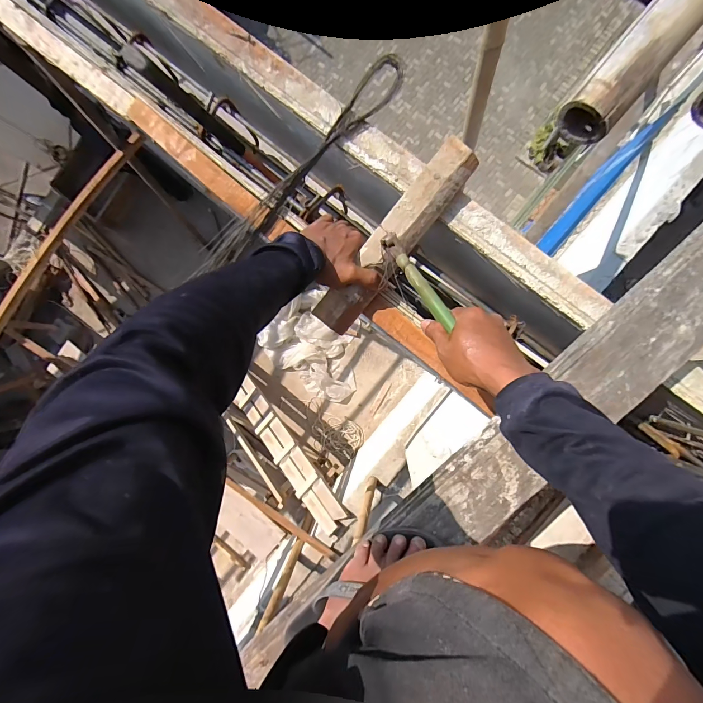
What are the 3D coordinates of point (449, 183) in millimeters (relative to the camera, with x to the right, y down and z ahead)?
(129, -224, 452)

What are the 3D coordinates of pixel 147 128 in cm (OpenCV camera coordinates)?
(-31.0, -33.9, 51.7)

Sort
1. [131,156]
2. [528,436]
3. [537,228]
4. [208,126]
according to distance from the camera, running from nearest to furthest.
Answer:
[528,436] → [208,126] → [131,156] → [537,228]

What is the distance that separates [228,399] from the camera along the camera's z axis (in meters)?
0.344

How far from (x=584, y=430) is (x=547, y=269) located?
29.0 centimetres

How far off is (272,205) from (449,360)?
0.347 m

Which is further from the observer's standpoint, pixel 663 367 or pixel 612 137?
pixel 612 137

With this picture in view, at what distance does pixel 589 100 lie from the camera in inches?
19.64

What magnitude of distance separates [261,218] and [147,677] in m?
0.497

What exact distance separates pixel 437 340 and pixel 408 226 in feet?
0.551

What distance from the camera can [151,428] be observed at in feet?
0.617

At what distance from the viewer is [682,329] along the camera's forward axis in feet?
1.367

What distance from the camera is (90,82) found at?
0.530 metres

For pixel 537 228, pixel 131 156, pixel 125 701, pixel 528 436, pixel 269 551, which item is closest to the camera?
pixel 125 701

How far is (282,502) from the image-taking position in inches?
102.32

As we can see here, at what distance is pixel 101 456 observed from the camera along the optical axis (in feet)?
0.551

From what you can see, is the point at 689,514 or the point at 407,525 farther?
the point at 407,525

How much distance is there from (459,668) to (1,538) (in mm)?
183

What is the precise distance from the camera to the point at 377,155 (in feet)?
1.609

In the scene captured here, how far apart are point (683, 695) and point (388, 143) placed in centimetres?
56.0

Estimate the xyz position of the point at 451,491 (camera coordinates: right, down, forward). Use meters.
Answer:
(0.134, 0.187, 0.454)

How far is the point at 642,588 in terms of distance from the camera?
21.7cm

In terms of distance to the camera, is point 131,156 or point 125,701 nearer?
point 125,701
